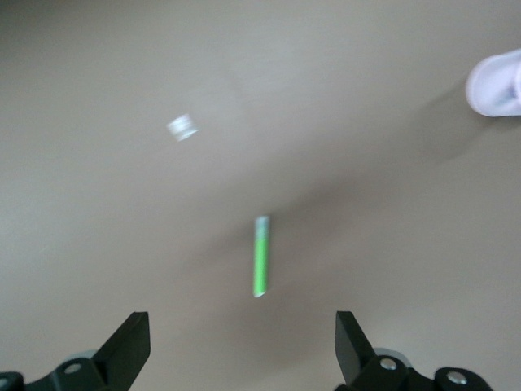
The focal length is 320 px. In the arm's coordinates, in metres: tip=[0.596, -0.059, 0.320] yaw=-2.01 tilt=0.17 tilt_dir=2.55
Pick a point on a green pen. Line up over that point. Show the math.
Green pen: pixel (261, 252)
Spot straight below the gripper: (261, 184)
Error right in the image: about -0.002 m
Error up in the image: about -0.107 m
Image right, in the arm's axes = (cos(yaw), sin(yaw)) = (cos(-2.01), sin(-2.01)) = (-0.425, -0.905)
Image up, in the arm's axes = (-sin(yaw), cos(yaw)) = (0.905, -0.425)
Move = error right * image right + error up * image up = -0.002 * (-0.425, -0.905) + (-0.107) * (0.905, -0.425) = (-0.096, 0.047) m
New position = tip + move = (0.596, -0.059) + (-0.096, 0.047) = (0.500, -0.012) m
Length of the move = sqrt((-0.096)^2 + 0.047^2) = 0.107 m
Lined up already (within 0.02 m)? 0.107 >= 0.02, so no
